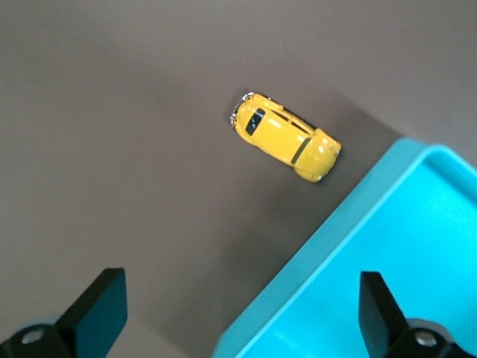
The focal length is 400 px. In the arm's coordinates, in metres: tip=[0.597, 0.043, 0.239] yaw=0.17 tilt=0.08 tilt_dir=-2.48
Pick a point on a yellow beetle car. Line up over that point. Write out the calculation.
Yellow beetle car: at (264, 123)
Where the gripper would land: (275, 156)
Error right in the picture ≈ -0.009 m
Error up in the picture ≈ 0.038 m
Picture right, in the arm's axes = (cos(yaw), sin(yaw)) = (cos(0.17), sin(0.17)) = (0.986, 0.169)
Picture up, in the arm's axes = (-sin(yaw), cos(yaw)) = (-0.169, 0.986)
Move = error right × picture right + error up × picture up = -0.009 × (0.986, 0.169) + 0.038 × (-0.169, 0.986) = (-0.015, 0.036) m
Goal = tip + move = (0.597, 0.043) + (-0.015, 0.036) = (0.582, 0.079) m
Length of the move = √((-0.015)² + 0.036²) = 0.039 m
Already lined up (within 0.02 m)? 0.039 ≥ 0.02, so no
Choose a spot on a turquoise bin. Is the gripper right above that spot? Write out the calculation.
Turquoise bin: at (468, 262)
Where the gripper would land: (275, 156)
Error right in the picture ≈ 0.201 m
Error up in the picture ≈ -0.113 m
Picture right, in the arm's axes = (cos(yaw), sin(yaw)) = (cos(0.17), sin(0.17)) = (0.986, 0.169)
Picture up, in the arm's axes = (-sin(yaw), cos(yaw)) = (-0.169, 0.986)
Move = error right × picture right + error up × picture up = 0.201 × (0.986, 0.169) + (-0.113) × (-0.169, 0.986) = (0.217, -0.077) m
Goal = tip + move = (0.597, 0.043) + (0.217, -0.077) = (0.814, -0.034) m
Length of the move = √(0.217² + (-0.077)²) = 0.230 m
Lined up (within 0.02 m)? 0.230 ≥ 0.02, so no
